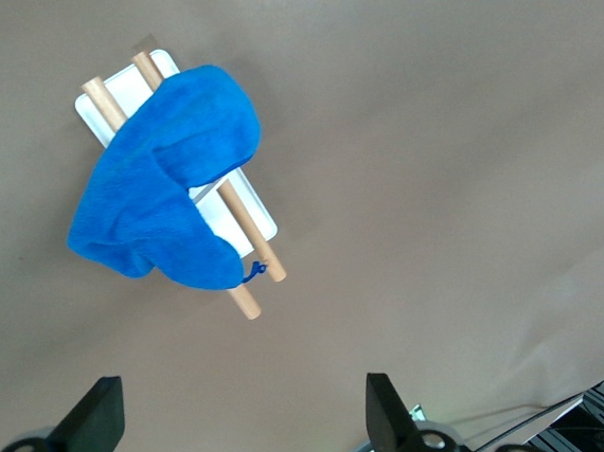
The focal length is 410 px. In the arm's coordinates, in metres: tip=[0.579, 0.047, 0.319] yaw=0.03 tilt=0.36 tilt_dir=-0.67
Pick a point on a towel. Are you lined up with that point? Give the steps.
Towel: pixel (138, 222)
Going straight down, the gripper lands at: (198, 244)
Offset right in the picture ≈ -0.042 m
Offset up in the picture ≈ 0.020 m
Picture right, in the arm's axes = (cos(yaw), sin(yaw)) = (cos(0.03), sin(0.03)) = (1.000, 0.030)
Picture up, in the arm's axes = (-sin(yaw), cos(yaw)) = (-0.030, 1.000)
Move = offset right × picture right + offset up × picture up = -0.042 × (1.000, 0.030) + 0.020 × (-0.030, 1.000) = (-0.043, 0.019) m
New position = tip + move = (0.579, 0.047) + (-0.043, 0.019) = (0.536, 0.066) m
Distance to move = √((-0.043)² + 0.019²) = 0.047 m
Lined up (within 0.02 m)? 0.047 ≥ 0.02, so no
